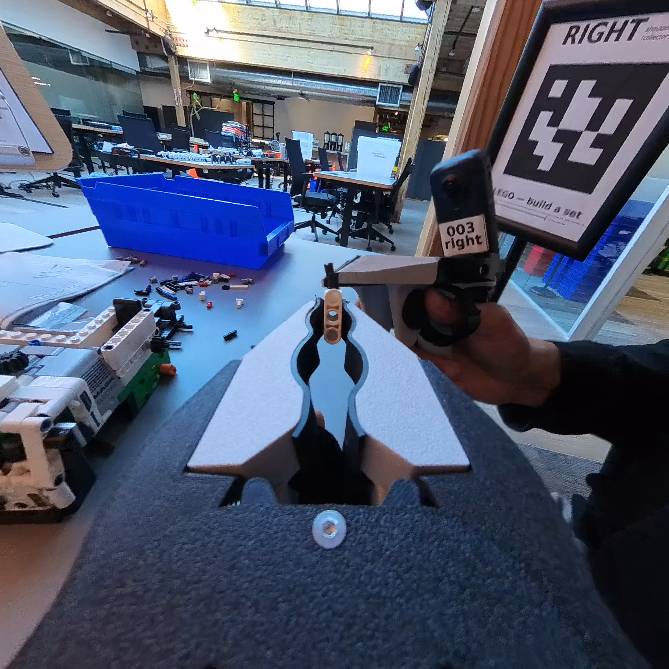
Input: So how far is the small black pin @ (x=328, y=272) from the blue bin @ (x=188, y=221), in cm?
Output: 39.4cm
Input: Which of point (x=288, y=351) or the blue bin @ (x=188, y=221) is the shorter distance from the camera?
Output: point (x=288, y=351)
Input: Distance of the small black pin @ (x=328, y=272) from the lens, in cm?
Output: 15.2cm
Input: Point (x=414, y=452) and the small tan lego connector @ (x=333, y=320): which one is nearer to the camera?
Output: point (x=414, y=452)
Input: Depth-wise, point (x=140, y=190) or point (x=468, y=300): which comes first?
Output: point (x=468, y=300)
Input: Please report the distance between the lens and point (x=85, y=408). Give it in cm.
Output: 15.4cm
